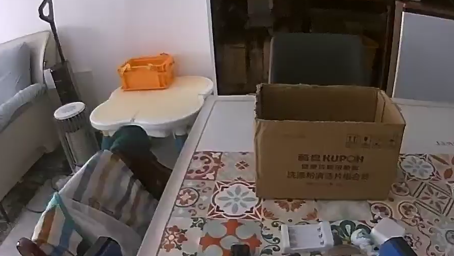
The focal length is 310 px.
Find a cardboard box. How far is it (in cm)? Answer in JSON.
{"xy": [323, 141], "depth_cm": 45.6}
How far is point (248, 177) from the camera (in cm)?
59.2
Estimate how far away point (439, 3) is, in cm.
124.7
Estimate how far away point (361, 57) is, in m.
1.132
